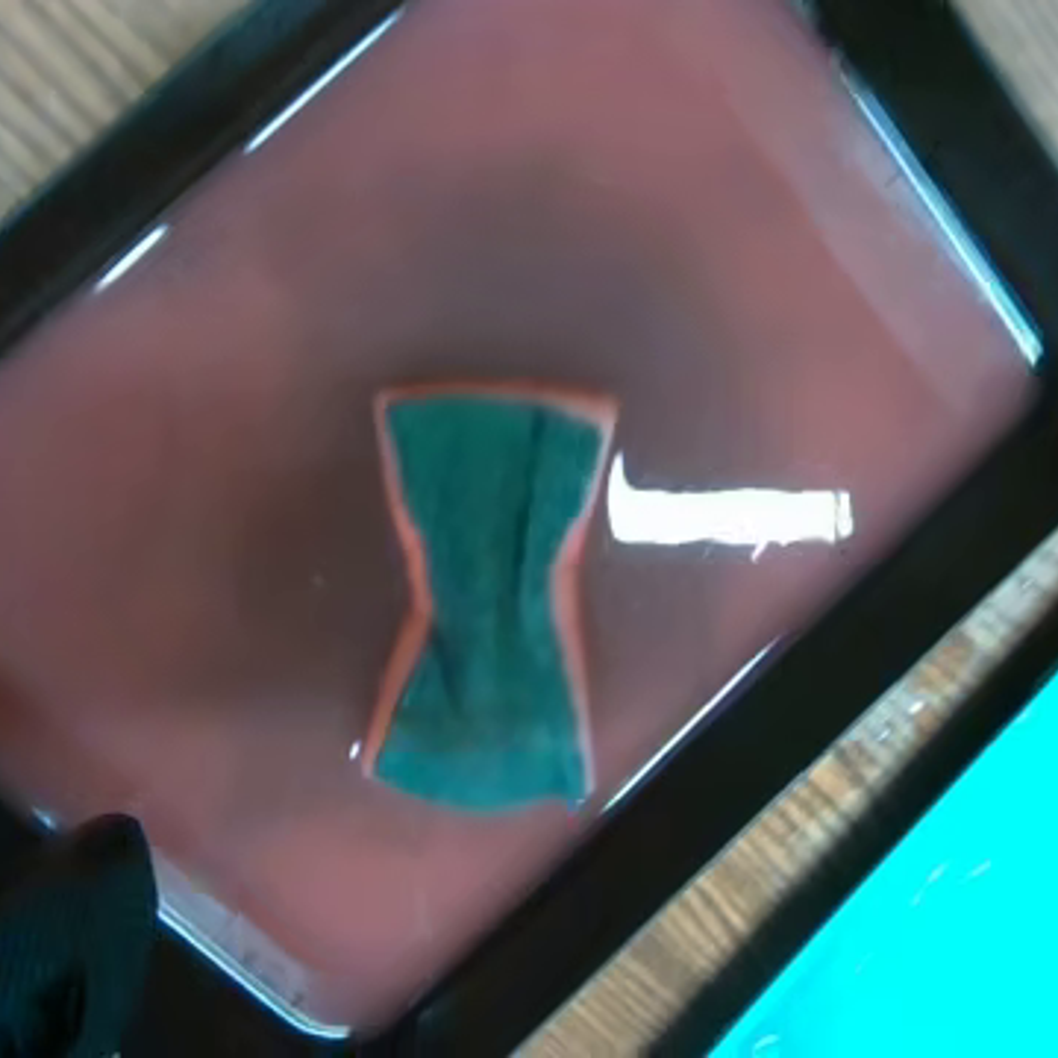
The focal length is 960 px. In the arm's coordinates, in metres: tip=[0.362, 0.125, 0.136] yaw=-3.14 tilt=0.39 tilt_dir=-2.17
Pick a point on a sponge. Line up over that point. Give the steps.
Sponge: pixel (492, 451)
Spot straight below the gripper: (495, 621)
Gap right in the picture: about 0.000 m
Gap up in the picture: about 0.036 m
Picture right, in the arm's axes = (cos(yaw), sin(yaw)) = (cos(-3.14), sin(-3.14)) = (-1.000, -0.002)
Picture up, in the arm's axes = (-sin(yaw), cos(yaw)) = (0.002, -1.000)
Move = gap right * picture right + gap up * picture up = 0.000 * (-1.000, -0.002) + 0.036 * (0.002, -1.000) = (0.000, -0.036) m
New position = tip + move = (0.362, 0.125) + (0.000, -0.036) = (0.362, 0.089) m
Distance to move = sqrt(0.000^2 + (-0.036)^2) = 0.036 m
Lined up before moving (within 0.02 m)? 0.036 >= 0.02, so no
